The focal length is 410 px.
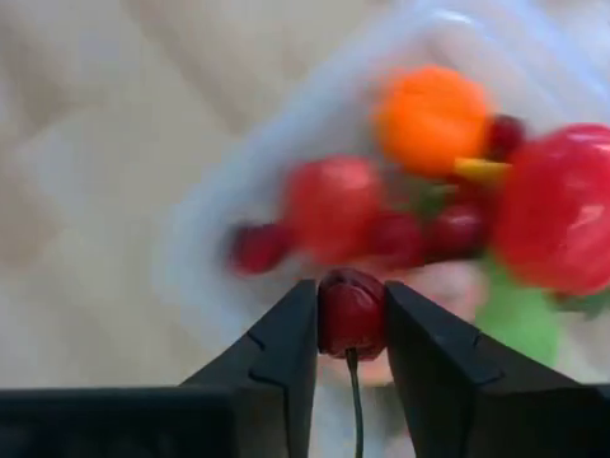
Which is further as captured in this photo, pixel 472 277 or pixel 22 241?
pixel 22 241

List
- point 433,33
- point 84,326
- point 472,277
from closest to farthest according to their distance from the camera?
point 472,277
point 84,326
point 433,33

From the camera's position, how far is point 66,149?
0.707 ft

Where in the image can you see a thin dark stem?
(355, 383)

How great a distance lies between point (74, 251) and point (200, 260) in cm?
6.2

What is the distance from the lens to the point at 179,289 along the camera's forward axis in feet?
0.69

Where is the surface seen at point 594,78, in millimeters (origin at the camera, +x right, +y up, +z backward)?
(166, 86, -228)

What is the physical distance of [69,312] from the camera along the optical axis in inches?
8.17

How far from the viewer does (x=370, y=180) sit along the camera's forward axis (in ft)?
0.58

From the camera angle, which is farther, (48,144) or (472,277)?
(48,144)

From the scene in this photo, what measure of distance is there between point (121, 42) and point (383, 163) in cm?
15.3

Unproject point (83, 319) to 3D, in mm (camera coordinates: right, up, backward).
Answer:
(-109, -45, -207)

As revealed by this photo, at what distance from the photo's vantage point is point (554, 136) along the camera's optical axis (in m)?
0.15

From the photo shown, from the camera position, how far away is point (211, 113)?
0.720 feet

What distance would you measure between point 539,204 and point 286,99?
0.445ft

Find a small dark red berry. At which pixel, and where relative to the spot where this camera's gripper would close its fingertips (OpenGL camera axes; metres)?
(351, 312), offset (-0.004, -0.002, 0.008)

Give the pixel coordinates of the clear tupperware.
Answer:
(189, 242)

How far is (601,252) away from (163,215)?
0.19 m

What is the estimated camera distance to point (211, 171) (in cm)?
21.7

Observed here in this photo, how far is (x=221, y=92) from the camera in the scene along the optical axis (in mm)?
221
